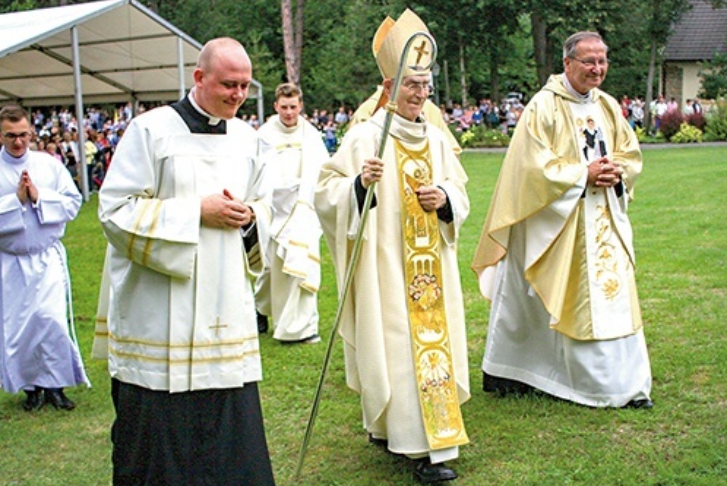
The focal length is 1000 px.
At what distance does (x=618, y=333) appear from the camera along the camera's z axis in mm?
6568

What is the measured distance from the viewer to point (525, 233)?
6.90 metres

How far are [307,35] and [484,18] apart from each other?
1794 cm

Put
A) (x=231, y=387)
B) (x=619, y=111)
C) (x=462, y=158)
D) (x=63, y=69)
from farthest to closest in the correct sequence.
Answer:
(x=462, y=158), (x=63, y=69), (x=619, y=111), (x=231, y=387)

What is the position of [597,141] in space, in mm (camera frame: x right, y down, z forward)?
(1588, -690, 6778)

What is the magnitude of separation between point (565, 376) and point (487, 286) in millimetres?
901

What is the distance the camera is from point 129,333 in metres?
4.77

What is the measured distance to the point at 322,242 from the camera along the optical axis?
15.5 metres

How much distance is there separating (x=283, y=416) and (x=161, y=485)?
2207 mm

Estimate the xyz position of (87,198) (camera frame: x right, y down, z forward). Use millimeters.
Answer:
(-5867, -945, 21553)

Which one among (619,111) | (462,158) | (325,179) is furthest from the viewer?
(462,158)

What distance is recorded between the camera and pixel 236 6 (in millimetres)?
54337

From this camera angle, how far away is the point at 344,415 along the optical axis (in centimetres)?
680

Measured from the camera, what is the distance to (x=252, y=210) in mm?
4891

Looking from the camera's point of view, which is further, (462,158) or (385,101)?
(462,158)

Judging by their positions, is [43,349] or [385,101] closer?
[385,101]

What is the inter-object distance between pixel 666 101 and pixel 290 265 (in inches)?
1591

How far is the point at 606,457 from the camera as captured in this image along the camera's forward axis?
5628 mm

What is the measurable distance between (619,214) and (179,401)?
3.46m

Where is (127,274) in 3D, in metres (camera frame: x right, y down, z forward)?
(-1.11, 0.15, 4.76)

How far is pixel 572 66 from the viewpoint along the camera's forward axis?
6.66 meters

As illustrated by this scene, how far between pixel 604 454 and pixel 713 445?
2.04 feet

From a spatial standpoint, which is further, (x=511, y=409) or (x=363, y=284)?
(x=511, y=409)
